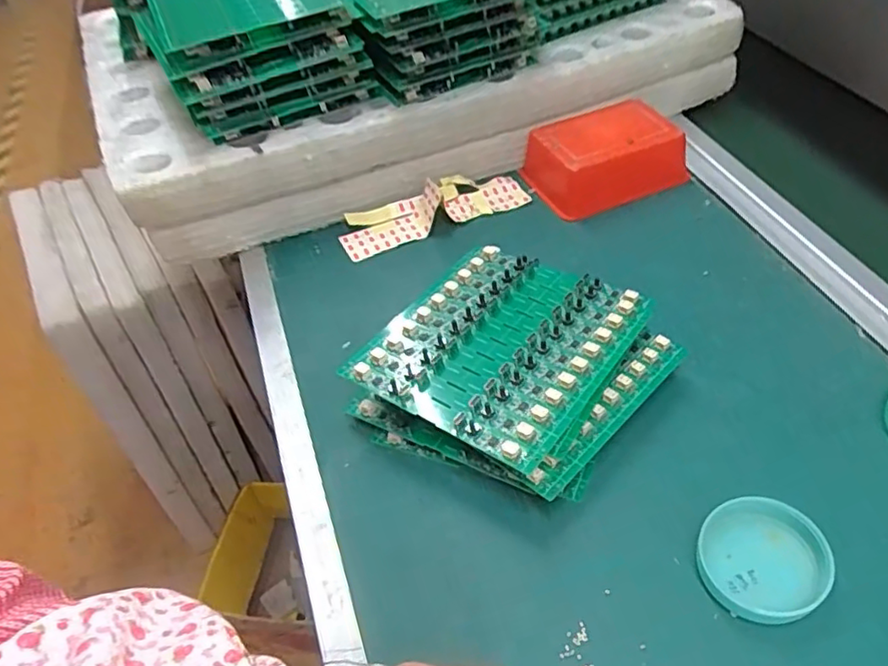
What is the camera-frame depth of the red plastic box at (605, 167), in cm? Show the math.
Opposite edges: (524, 181), (682, 131)
True size across the view ≈ 14.4 cm
Size in the image = √((682 − 524)² + (181 − 131)²) = 166 px
Focal length ≈ 610 px
Distance from the camera = focal length × true size / size in the image = 610 × 14.4 / 166 = 52.9 cm
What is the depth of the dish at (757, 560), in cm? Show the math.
Opposite edges: (696, 560), (834, 560)
True size across the view ≈ 7.1 cm
Size in the image = 834 − 696 = 138 px
Distance from the camera = focal length × true size / size in the image = 610 × 7.1 / 138 = 31.4 cm
